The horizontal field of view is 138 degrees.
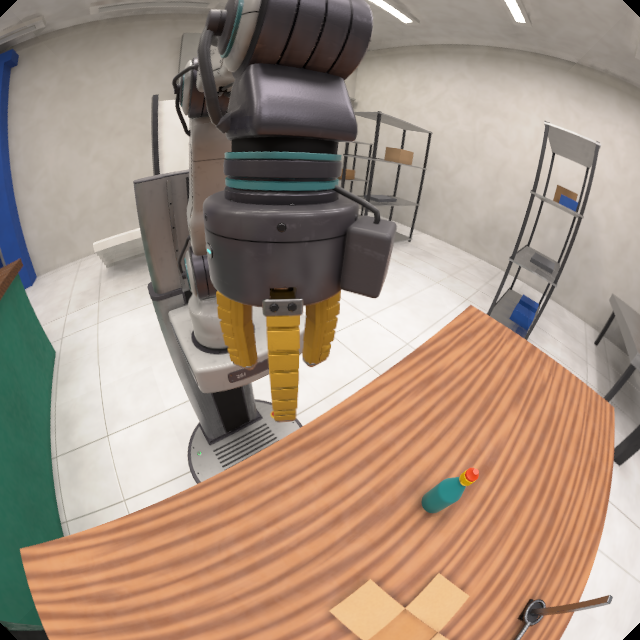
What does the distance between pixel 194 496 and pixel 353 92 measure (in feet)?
23.344

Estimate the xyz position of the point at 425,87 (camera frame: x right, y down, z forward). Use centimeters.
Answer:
(202.5, -446.2, 341.5)

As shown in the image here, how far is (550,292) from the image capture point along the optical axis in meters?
1.790

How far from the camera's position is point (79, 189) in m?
2.550

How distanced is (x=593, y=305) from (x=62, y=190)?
336.16 inches

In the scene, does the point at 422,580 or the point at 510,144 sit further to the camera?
the point at 510,144

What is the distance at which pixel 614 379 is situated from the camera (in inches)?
69.83

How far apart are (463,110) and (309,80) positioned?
17.585ft

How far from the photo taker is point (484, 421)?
634 mm

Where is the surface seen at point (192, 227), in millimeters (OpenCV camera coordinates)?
(-203, -148, 373)

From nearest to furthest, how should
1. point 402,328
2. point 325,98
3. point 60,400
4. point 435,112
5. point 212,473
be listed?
point 325,98 → point 212,473 → point 60,400 → point 402,328 → point 435,112

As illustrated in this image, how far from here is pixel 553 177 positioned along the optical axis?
8.312 ft

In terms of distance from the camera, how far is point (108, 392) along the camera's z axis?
1.394 m

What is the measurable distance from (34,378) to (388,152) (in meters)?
4.785

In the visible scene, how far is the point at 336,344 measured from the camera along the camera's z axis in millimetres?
2037

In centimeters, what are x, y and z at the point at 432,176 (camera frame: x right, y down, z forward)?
(215.7, -275.1, 426.1)

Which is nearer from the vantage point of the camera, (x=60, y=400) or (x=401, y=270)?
(x=60, y=400)

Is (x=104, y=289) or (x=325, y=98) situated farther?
(x=104, y=289)

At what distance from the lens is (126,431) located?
1210 millimetres

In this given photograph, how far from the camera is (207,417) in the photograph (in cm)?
94.9

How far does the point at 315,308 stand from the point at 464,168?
5.114 meters

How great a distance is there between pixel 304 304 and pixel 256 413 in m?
1.163

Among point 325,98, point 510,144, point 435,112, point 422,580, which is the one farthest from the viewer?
point 435,112
